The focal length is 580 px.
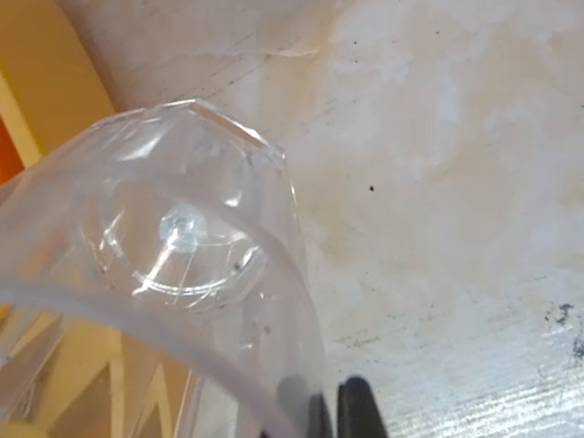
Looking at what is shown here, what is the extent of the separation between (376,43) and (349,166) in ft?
0.16

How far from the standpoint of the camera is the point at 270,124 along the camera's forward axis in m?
0.24

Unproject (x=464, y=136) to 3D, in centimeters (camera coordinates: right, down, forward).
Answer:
(6.6, -3.0, 21.5)

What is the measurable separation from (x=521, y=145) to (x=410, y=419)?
4.71 inches

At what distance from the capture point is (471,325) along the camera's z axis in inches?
9.41

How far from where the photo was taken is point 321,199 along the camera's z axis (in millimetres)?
245

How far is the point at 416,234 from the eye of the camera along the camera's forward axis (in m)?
0.23

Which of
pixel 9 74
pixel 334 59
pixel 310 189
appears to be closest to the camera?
pixel 9 74

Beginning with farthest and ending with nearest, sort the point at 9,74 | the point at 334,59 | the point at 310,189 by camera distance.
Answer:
1. the point at 310,189
2. the point at 334,59
3. the point at 9,74

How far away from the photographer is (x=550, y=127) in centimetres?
20.3

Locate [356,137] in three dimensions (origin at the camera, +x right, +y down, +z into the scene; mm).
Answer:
(26, -32, 231)

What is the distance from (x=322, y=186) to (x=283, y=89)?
4.1cm

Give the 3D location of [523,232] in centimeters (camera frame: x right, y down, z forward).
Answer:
(8.8, 0.4, 21.9)

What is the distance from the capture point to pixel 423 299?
0.797ft

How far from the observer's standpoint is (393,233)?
23.8cm

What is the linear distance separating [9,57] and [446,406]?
0.689ft

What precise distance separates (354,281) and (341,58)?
0.09 m

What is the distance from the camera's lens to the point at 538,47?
195mm

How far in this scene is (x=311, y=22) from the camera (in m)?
0.22

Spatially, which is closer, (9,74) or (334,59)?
(9,74)

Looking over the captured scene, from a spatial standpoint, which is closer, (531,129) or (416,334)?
(531,129)

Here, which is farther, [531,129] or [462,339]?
[462,339]

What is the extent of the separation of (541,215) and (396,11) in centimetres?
9.0
